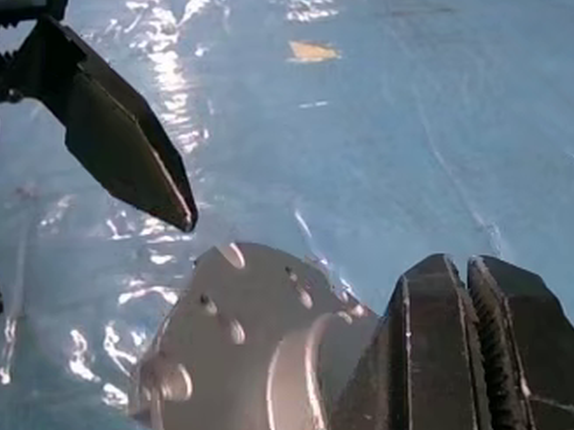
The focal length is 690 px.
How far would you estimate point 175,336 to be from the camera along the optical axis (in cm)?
10.6

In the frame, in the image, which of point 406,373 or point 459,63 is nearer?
point 406,373

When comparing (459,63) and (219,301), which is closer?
(219,301)

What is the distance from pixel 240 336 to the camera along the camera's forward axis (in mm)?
111

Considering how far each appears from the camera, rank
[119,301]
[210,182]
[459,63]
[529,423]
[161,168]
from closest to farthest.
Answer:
[529,423]
[161,168]
[119,301]
[210,182]
[459,63]

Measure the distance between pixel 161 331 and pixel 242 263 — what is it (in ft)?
0.07

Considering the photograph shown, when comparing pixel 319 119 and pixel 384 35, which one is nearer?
pixel 319 119

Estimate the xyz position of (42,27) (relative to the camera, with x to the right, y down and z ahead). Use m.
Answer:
(-0.066, -0.052, 0.199)

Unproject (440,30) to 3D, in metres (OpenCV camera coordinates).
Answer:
(0.096, -0.116, 0.427)

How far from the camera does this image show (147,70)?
38.7cm

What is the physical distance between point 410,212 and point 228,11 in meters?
0.24

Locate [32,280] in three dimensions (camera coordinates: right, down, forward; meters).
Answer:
(-0.088, 0.023, 0.257)

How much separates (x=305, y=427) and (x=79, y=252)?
18.6 centimetres

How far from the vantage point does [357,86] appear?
36.6cm

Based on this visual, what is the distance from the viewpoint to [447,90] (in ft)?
1.18

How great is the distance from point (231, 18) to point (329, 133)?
159mm

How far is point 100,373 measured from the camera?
221 millimetres

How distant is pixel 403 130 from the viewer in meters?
0.33

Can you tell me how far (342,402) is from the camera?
0.244 feet

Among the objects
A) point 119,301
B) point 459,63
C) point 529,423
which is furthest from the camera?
point 459,63

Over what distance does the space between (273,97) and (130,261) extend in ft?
0.44

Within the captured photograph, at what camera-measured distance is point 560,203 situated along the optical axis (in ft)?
0.90

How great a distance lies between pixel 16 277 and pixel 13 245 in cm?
1.9
